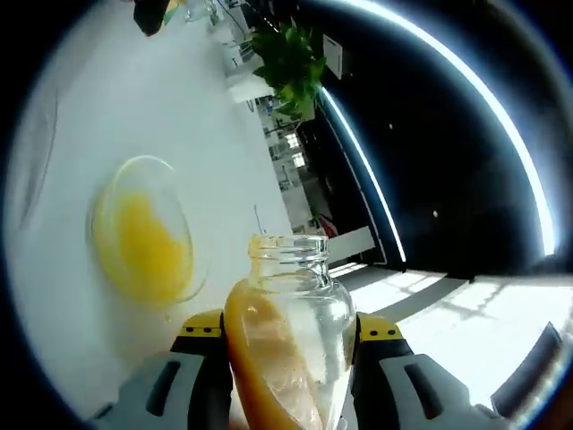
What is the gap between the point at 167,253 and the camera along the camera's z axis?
0.11m

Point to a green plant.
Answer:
[291, 59]

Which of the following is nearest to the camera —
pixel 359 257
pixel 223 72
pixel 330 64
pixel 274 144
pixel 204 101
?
pixel 204 101

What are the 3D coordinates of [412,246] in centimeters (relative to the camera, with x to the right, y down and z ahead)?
(233.4, 50.8, 326.6)

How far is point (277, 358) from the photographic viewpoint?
6.2 cm

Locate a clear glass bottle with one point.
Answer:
[288, 345]

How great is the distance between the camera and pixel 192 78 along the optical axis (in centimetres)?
20.8

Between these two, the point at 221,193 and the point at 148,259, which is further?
the point at 221,193

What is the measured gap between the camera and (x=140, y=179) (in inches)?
3.89

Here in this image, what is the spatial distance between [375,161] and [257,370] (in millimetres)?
4093

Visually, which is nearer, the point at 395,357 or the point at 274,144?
the point at 395,357

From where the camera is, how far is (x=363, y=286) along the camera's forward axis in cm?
403.5

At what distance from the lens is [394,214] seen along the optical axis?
359.0 cm

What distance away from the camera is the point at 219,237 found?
206mm

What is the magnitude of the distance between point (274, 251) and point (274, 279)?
13mm

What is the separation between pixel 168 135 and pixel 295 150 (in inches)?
210.45

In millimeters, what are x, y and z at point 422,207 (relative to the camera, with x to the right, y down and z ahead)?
(2091, -233, 2634)

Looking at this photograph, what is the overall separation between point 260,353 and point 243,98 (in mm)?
677

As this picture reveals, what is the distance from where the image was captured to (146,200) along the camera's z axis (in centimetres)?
10.3

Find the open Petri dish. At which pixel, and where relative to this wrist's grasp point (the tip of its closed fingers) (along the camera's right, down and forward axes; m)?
(141, 243), offset (-0.109, -0.042, -0.038)

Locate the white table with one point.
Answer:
[134,107]
